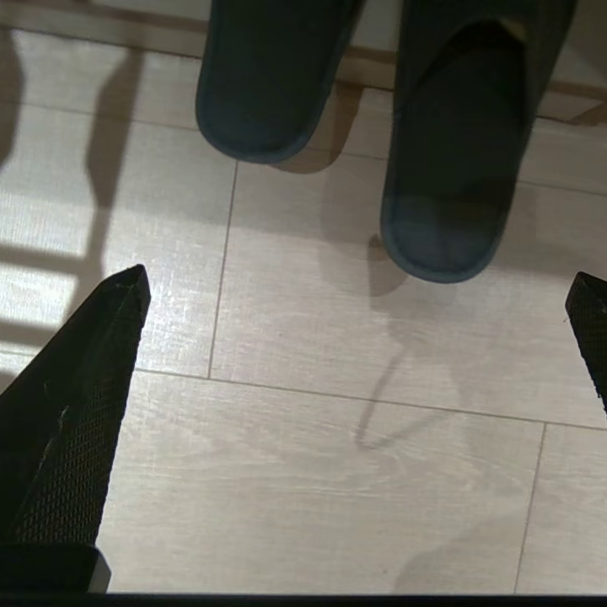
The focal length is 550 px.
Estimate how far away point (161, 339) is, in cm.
44.2
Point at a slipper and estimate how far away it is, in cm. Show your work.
Pixel: (276, 39)
Edge pixels: (202, 63), (331, 85)
Size in pixels = sqrt((331 - 202)**2 + (85 - 63)**2) = 131 px
Real size ~ 8.0 cm
Distance = focal length * real size / size in pixels = 550 * 8.0 / 131 = 33.6 cm
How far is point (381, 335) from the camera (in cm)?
45.1
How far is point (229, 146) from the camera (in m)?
0.335
